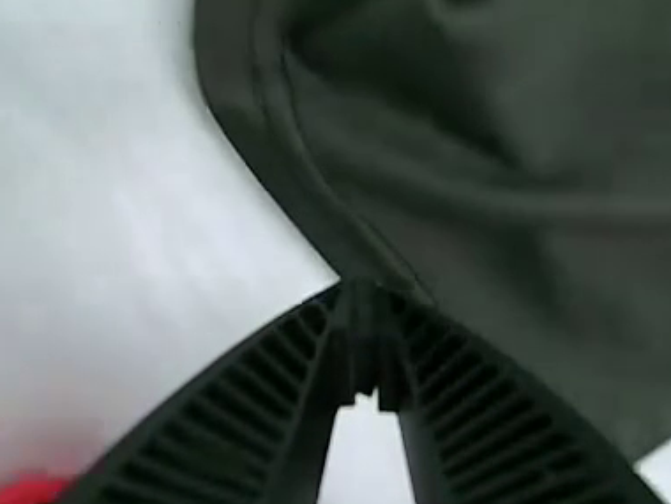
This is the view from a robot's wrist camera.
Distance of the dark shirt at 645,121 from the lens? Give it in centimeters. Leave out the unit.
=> 17.3
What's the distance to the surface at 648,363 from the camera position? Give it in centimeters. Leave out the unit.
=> 20.0
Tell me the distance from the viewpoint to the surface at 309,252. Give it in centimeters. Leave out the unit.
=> 20.2
